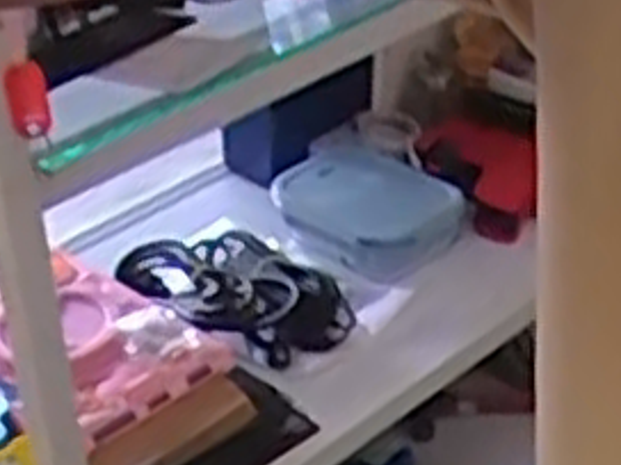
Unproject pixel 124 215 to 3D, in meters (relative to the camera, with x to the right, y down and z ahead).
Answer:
(-0.188, -0.017, 1.433)

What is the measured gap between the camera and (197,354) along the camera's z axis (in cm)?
114.8

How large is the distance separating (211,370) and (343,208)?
0.288m

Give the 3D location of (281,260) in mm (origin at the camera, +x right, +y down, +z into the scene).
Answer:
(-26, 26, 1279)

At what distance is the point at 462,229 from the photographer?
1322mm

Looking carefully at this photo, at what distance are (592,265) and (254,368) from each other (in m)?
0.947

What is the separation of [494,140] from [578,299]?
46.00 inches

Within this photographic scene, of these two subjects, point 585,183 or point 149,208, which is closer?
point 585,183

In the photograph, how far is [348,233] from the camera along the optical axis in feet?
4.407

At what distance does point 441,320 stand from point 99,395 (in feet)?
1.025

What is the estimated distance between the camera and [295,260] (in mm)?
1311

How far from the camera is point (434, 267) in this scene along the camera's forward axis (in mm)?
1311

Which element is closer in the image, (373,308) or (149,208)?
(373,308)

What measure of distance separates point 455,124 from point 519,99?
0.262 ft

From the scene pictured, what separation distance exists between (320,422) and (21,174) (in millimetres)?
401

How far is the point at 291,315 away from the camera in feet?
4.014

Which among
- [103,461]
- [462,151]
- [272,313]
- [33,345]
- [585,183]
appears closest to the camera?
[585,183]

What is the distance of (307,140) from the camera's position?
1.452m

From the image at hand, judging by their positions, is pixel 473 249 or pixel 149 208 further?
pixel 149 208

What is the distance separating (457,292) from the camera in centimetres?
129.3

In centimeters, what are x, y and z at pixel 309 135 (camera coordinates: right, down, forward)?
(-0.1, -9.9, 145.2)

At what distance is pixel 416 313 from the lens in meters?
1.244

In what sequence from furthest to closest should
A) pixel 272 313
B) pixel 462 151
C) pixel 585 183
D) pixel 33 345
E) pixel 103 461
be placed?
1. pixel 462 151
2. pixel 272 313
3. pixel 103 461
4. pixel 33 345
5. pixel 585 183
